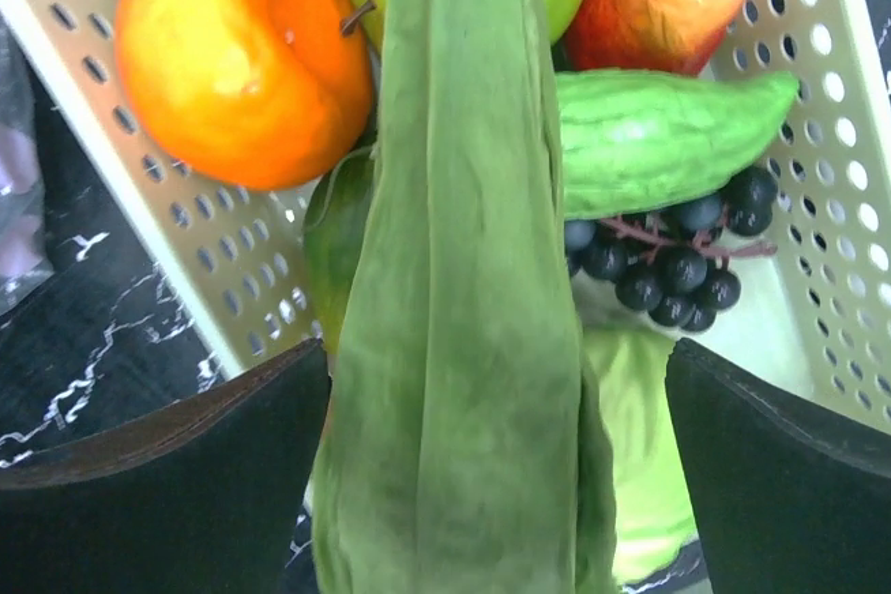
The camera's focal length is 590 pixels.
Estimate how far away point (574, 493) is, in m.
0.12
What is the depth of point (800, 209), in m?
0.23
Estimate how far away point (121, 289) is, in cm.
24.9
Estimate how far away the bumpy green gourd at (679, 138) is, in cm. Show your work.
Physical size ≈ 3.9 cm
Endpoints: (676, 75), (683, 202)
Apparent size = √((683 - 676)² + (202 - 75)²) = 127 px
Depth = focal length × physical size / apparent size = 590 × 3.9 / 127 = 18.1 cm
